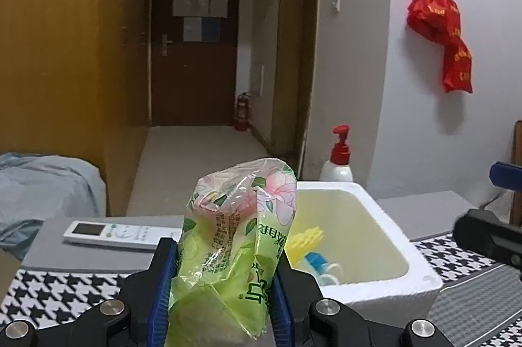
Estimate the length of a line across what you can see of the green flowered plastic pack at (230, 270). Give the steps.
Actual size ≈ 3.0 cm
Endpoints: (178, 260), (272, 278)
Size in the image = √((272 - 178)² + (278 - 260)²) = 96 px
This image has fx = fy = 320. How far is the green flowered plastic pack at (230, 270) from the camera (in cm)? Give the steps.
Distance from the camera = focal length · actual size / size in the image = 320 · 3.0 / 96 = 10.0 cm
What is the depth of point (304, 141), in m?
2.303
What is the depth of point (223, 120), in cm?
402.5
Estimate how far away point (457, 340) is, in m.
0.273
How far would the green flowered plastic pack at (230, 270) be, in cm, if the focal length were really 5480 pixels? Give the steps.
Distance from the camera = focal length · actual size / size in the image = 5480 · 3.0 / 96 = 171.2 cm
